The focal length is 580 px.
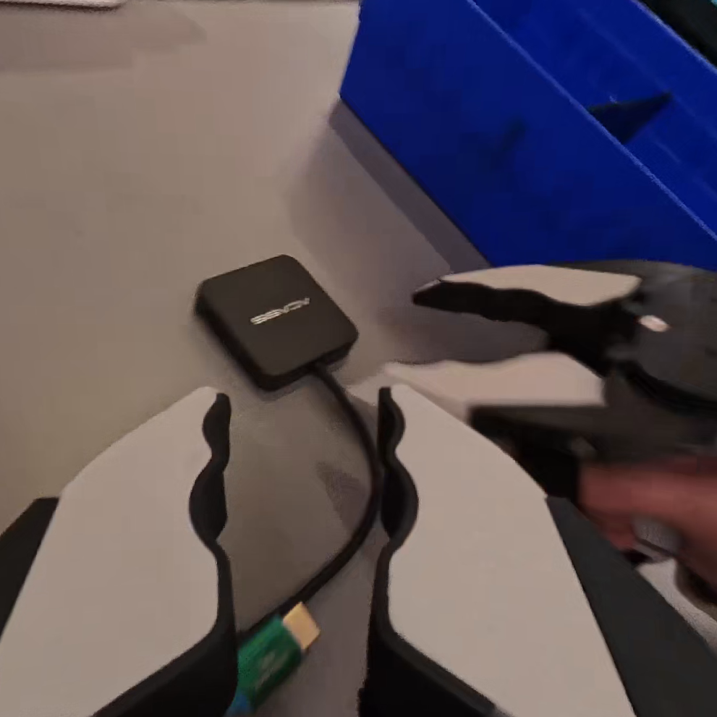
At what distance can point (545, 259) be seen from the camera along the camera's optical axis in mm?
366

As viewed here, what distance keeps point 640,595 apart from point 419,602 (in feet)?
0.096

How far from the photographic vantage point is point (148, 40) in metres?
0.392

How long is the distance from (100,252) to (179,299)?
0.043 m

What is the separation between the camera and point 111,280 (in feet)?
0.876

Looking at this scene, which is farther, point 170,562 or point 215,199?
point 215,199

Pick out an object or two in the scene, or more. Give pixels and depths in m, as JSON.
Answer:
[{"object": "small black square HDMI switch", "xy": [276, 320], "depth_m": 0.275}, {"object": "blue plastic bin", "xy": [562, 103], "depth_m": 0.325}]

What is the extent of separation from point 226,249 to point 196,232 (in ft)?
0.058

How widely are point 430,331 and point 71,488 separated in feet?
0.866

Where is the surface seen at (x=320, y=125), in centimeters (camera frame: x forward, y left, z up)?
(41.5, 2.9, 15.2)

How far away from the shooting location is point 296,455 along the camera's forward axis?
25.1 cm

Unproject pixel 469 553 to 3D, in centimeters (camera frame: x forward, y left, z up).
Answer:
(8.1, -1.5, -2.8)

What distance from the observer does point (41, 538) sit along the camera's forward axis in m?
0.078

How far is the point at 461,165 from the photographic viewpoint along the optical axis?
385 mm

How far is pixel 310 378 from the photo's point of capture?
0.281 metres

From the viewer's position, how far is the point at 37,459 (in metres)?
0.203
